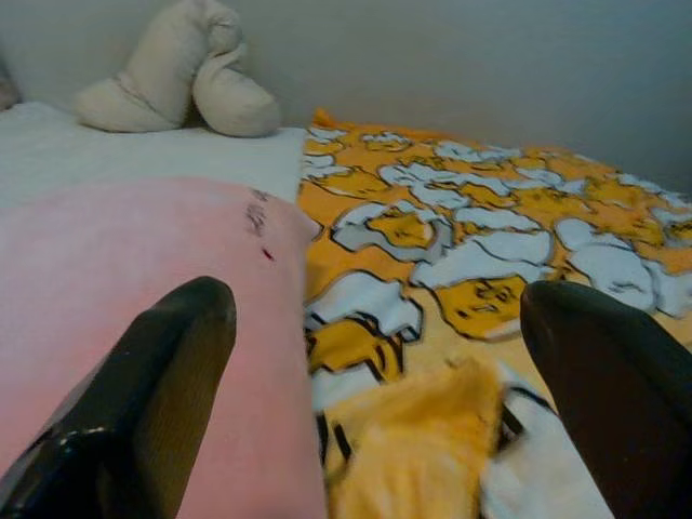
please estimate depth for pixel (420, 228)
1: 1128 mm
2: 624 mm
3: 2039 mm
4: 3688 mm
2
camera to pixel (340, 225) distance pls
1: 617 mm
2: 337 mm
1
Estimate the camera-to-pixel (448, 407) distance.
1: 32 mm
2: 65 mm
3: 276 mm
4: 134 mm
3
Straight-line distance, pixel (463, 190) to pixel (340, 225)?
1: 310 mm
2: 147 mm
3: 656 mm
1
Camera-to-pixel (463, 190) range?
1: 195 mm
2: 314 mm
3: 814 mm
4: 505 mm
3
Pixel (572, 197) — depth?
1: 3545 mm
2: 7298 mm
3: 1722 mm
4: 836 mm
4
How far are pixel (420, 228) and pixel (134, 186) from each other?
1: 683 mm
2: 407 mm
2
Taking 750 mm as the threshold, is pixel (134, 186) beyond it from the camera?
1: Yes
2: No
2
